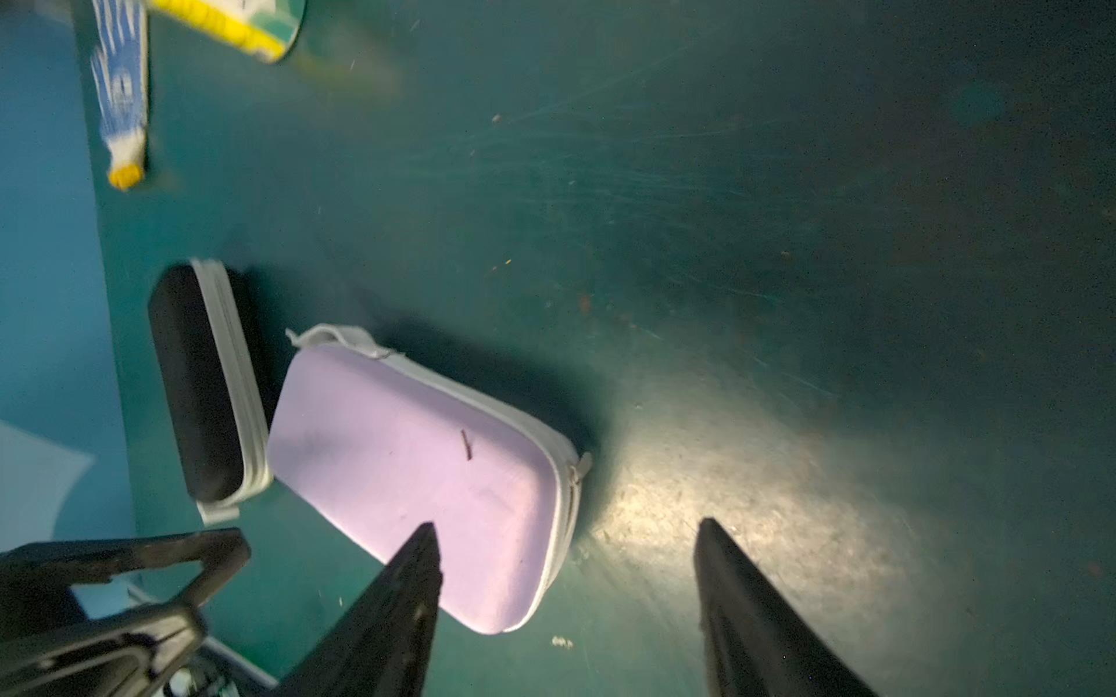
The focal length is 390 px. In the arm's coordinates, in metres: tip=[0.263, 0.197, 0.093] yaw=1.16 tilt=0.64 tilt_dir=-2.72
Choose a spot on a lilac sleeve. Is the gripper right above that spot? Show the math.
Lilac sleeve: at (422, 477)
Spot straight below the gripper: (656, 447)
Error right in the picture ≈ -0.090 m
Error up in the picture ≈ -0.013 m
Picture right, in the arm's axes = (cos(yaw), sin(yaw)) = (cos(1.16), sin(1.16)) = (0.399, 0.917)
Picture up, in the arm's axes = (-sin(yaw), cos(yaw)) = (-0.917, 0.399)
Move = error right × picture right + error up × picture up = -0.090 × (0.399, 0.917) + (-0.013) × (-0.917, 0.399) = (-0.024, -0.088) m
Target = tip + move = (0.263, 0.197) + (-0.024, -0.088) = (0.239, 0.109) m
Distance to move = √((-0.024)² + (-0.088)²) = 0.091 m
Lined up (within 0.02 m)? 0.091 ≥ 0.02, so no
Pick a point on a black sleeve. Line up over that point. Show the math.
Black sleeve: at (193, 387)
Spot straight below the gripper: (656, 447)
Error right in the picture ≈ -0.331 m
Error up in the picture ≈ 0.001 m
Picture right, in the arm's axes = (cos(yaw), sin(yaw)) = (cos(1.16), sin(1.16)) = (0.399, 0.917)
Picture up, in the arm's axes = (-sin(yaw), cos(yaw)) = (-0.917, 0.399)
Move = error right × picture right + error up × picture up = -0.331 × (0.399, 0.917) + 0.001 × (-0.917, 0.399) = (-0.133, -0.303) m
Target = tip + move = (0.263, 0.197) + (-0.133, -0.303) = (0.130, -0.106) m
Distance to move = √((-0.133)² + (-0.303)²) = 0.331 m
Already lined up (within 0.02 m)? 0.331 ≥ 0.02, so no
